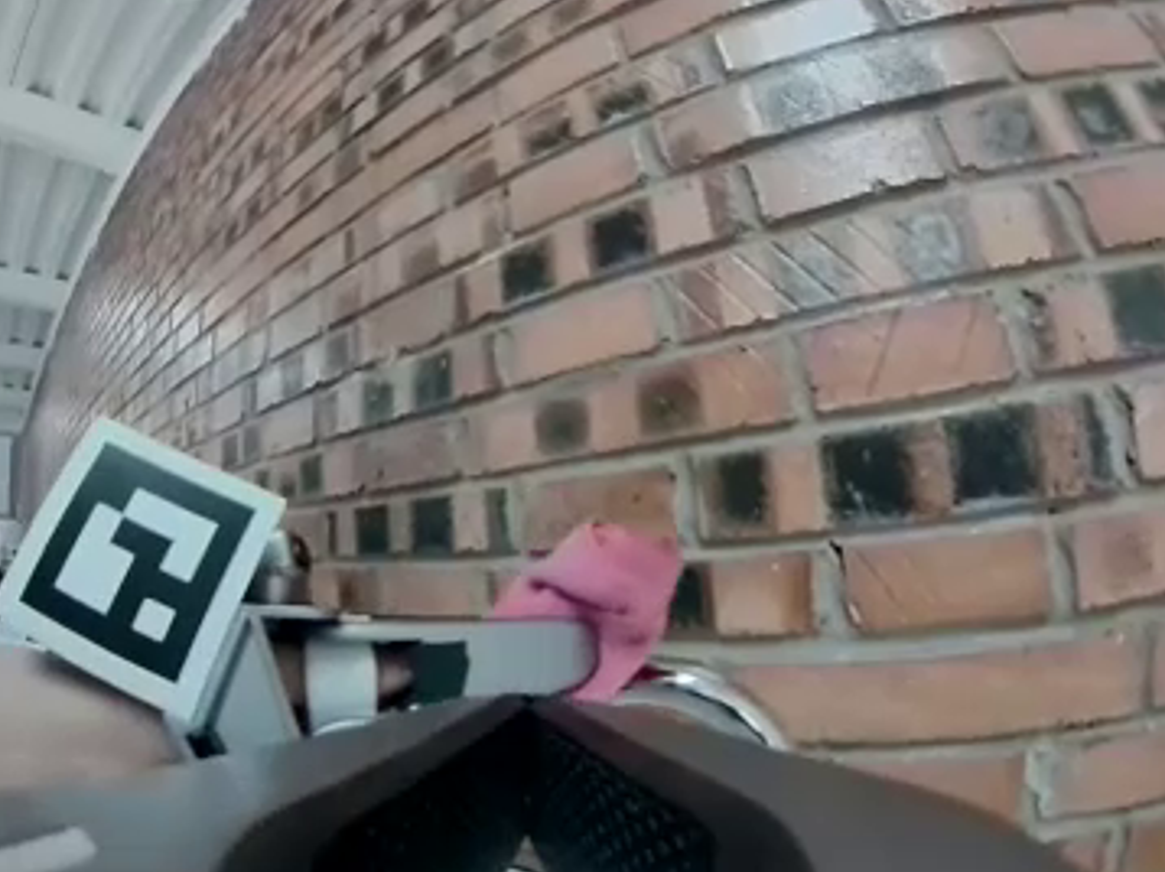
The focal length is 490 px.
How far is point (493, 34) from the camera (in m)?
0.388
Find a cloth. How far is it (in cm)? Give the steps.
Position in the image: (610, 577)
Edge pixels: (554, 551), (653, 650)
Apparent size = √((653 - 554)² + (650 - 551)²) = 140 px
Real size ≈ 5.6 cm
Distance = focal length × real size / apparent size = 490 × 5.6 / 140 = 19.6 cm
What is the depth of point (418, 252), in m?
0.418
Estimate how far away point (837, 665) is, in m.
0.226
